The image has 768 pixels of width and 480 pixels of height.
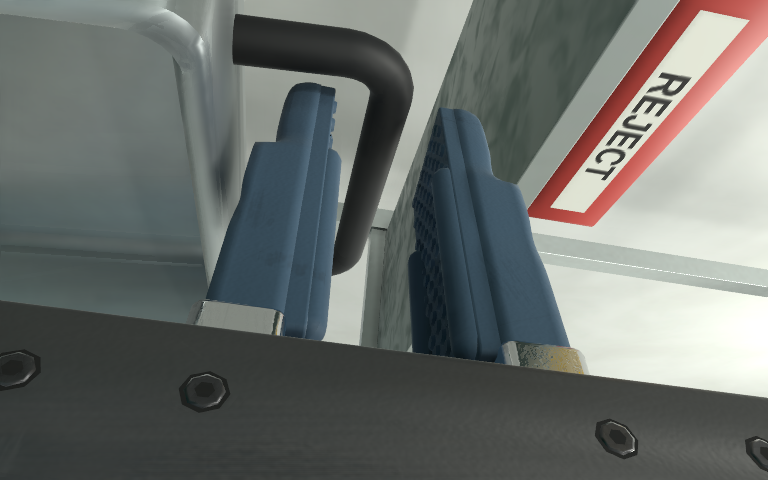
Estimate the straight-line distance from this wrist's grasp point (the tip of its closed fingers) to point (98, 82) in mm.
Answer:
76

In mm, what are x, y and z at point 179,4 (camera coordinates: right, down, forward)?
(-28, -32, 83)

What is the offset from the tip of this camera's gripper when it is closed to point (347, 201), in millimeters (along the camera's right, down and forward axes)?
(-9, 12, 26)

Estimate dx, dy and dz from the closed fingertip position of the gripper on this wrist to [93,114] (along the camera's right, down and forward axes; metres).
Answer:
(-0.080, -0.012, 0.022)

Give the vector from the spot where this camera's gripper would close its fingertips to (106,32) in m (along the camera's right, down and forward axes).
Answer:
(-0.065, -0.027, -0.004)

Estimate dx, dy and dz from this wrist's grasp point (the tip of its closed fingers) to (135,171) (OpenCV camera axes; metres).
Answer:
(-0.078, 0.001, 0.046)

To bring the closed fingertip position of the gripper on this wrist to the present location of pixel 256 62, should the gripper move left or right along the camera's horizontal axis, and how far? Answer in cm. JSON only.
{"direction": "left", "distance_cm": 2.4}

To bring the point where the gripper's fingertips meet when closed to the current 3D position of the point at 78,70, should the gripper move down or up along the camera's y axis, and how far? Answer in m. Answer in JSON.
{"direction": "up", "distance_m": 0.021}

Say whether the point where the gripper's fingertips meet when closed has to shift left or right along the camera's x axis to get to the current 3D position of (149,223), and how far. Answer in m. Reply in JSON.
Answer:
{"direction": "left", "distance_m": 0.084}

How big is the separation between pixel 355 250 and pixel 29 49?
4.08 inches

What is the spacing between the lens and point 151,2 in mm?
81

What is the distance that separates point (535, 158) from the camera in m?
0.303

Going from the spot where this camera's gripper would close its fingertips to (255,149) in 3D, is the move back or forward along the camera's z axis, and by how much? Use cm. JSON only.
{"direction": "back", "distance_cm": 3.8}

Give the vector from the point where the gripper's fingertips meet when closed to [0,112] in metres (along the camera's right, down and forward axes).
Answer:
(-0.105, -0.013, 0.020)

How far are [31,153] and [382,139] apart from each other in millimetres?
114

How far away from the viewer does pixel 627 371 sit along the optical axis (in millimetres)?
1582

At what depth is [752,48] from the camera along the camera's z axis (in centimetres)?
24.3

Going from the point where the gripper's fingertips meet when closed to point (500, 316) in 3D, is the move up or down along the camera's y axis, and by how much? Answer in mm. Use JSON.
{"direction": "down", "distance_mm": 34}

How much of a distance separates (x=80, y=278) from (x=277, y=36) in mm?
151

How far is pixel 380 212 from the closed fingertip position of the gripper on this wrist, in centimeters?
68.2
